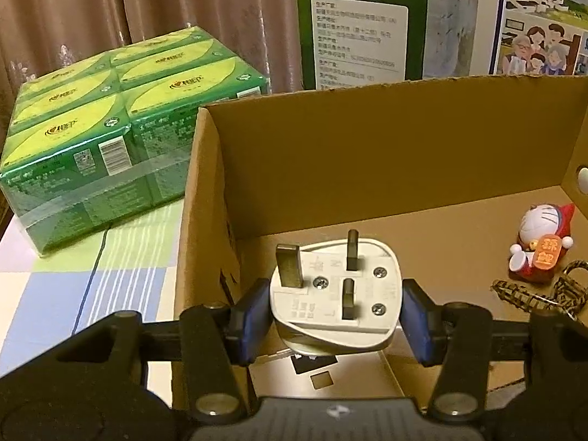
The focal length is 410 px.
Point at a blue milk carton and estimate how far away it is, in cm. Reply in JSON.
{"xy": [578, 4], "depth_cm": 41.2}
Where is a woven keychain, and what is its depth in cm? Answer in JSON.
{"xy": [559, 292], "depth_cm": 28.0}
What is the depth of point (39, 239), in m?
0.30
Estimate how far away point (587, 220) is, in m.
0.35
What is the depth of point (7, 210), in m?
0.86
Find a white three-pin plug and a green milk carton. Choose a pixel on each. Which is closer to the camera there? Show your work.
White three-pin plug: at (335, 294), depth ≈ 14.4 cm
Green milk carton: at (376, 15), depth ≈ 32.6 cm
Compare the depths: 14.4 < 32.6
Closer to the camera: white three-pin plug
